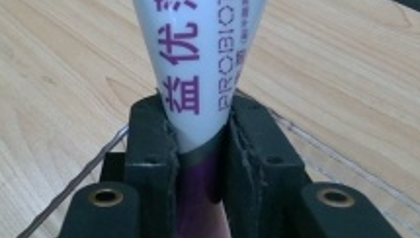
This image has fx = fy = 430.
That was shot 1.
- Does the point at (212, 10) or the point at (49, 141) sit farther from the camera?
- the point at (49, 141)
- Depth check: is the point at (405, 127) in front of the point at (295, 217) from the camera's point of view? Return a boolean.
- false
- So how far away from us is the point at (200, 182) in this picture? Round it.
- approx. 9 centimeters
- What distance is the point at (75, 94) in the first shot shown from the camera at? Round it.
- approx. 26 centimeters
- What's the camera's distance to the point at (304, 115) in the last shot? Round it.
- approx. 26 centimeters
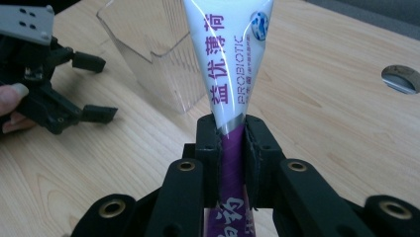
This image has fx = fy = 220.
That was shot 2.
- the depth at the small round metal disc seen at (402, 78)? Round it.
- approx. 29 centimeters
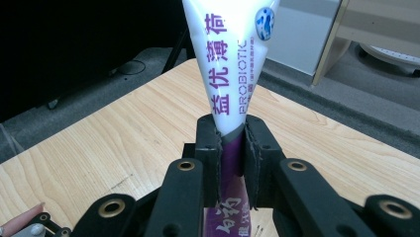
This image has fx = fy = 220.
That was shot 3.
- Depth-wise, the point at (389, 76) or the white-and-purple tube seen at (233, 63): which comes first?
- the white-and-purple tube seen at (233, 63)
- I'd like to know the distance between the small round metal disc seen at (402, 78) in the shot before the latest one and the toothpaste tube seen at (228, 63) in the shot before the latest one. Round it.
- approx. 33 centimeters
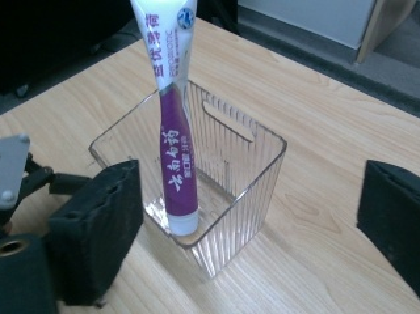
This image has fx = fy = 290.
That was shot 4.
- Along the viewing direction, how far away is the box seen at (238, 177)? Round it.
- approx. 26 centimeters
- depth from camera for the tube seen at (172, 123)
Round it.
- approx. 20 centimeters
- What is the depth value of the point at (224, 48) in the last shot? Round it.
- approx. 44 centimeters
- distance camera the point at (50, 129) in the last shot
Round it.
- approx. 37 centimeters
